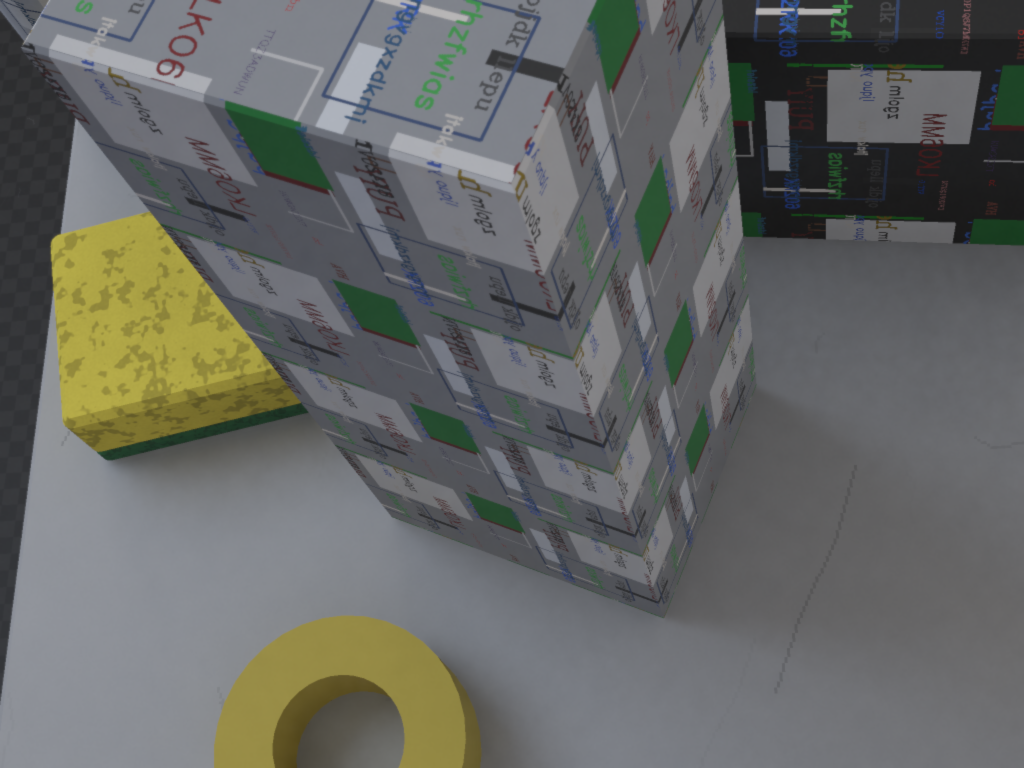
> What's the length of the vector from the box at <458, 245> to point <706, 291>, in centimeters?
10.7
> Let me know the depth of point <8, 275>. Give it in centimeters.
157.4
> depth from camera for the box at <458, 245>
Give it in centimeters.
21.8
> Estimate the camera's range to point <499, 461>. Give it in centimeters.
31.4
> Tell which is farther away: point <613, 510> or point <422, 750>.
point <422, 750>
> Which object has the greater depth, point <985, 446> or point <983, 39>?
point <985, 446>
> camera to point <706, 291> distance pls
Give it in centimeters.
31.5
